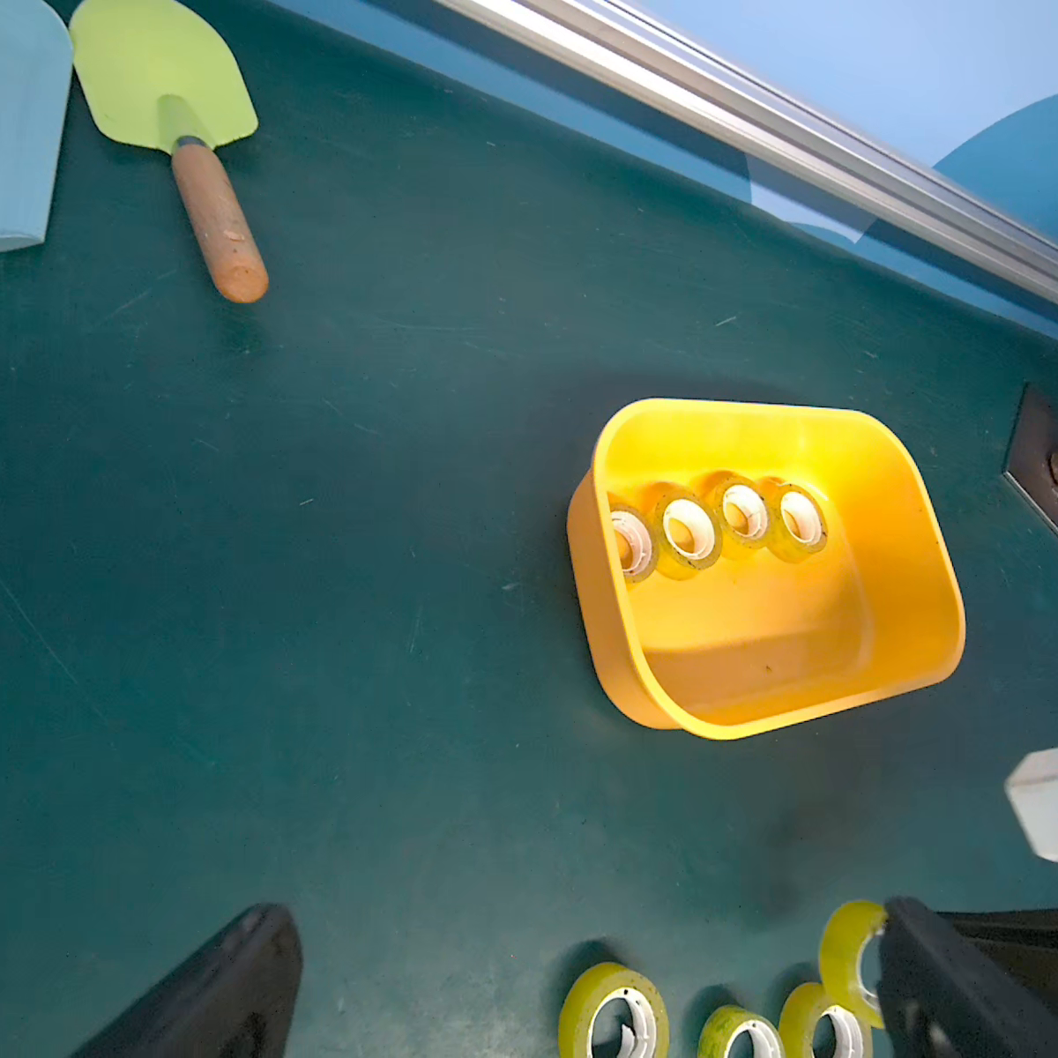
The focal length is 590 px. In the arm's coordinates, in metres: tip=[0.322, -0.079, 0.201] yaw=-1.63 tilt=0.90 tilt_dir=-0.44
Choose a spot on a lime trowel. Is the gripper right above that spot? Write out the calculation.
Lime trowel: at (157, 82)
Spot straight below the gripper: (404, 831)
Error right in the picture ≈ -0.154 m
Error up in the picture ≈ 0.324 m
Picture right, in the arm's axes = (cos(yaw), sin(yaw)) = (cos(-1.63), sin(-1.63)) = (-0.059, -0.998)
Picture up, in the arm's axes = (-sin(yaw), cos(yaw)) = (0.998, -0.059)
Move = error right × picture right + error up × picture up = -0.154 × (-0.059, -0.998) + 0.324 × (0.998, -0.059) = (0.332, 0.135) m
Goal = tip + move = (0.322, -0.079) + (0.332, 0.135) = (0.654, 0.056) m
Length of the move = √(0.332² + 0.135²) = 0.358 m
Lined up (within 0.02 m)? 0.358 ≥ 0.02, so no
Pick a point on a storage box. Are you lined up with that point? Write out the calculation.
Storage box: at (917, 596)
Spot straight below the gripper: (404, 831)
Error right in the picture ≈ 0.299 m
Error up in the picture ≈ 0.125 m
Picture right, in the arm's axes = (cos(yaw), sin(yaw)) = (cos(-1.63), sin(-1.63)) = (-0.059, -0.998)
Picture up, in the arm's axes = (-sin(yaw), cos(yaw)) = (0.998, -0.059)
Move = error right × picture right + error up × picture up = 0.299 × (-0.059, -0.998) + 0.125 × (0.998, -0.059) = (0.107, -0.306) m
Goal = tip + move = (0.322, -0.079) + (0.107, -0.306) = (0.429, -0.385) m
Length of the move = √(0.107² + (-0.306)²) = 0.324 m
Lined up (within 0.02 m)? 0.324 ≥ 0.02, so no
